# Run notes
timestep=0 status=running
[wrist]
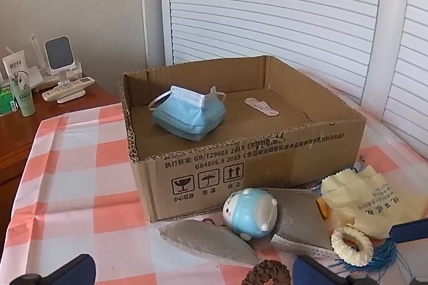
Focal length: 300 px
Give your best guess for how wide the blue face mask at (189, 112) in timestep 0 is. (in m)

Something like 0.06 m.

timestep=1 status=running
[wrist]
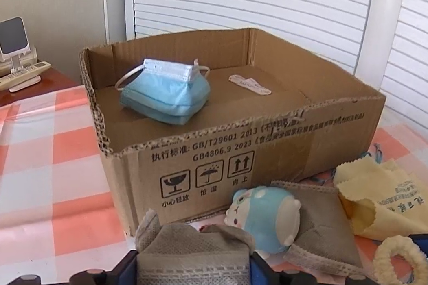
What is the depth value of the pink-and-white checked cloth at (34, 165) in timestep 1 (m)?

The pink-and-white checked cloth at (34, 165) in timestep 1 sits about 0.27 m away.

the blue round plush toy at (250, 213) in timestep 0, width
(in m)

Roughly 0.05 m.

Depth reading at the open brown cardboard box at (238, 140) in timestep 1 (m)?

Around 0.19 m.

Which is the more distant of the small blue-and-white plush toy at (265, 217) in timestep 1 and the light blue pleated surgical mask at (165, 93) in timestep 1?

The light blue pleated surgical mask is deeper.

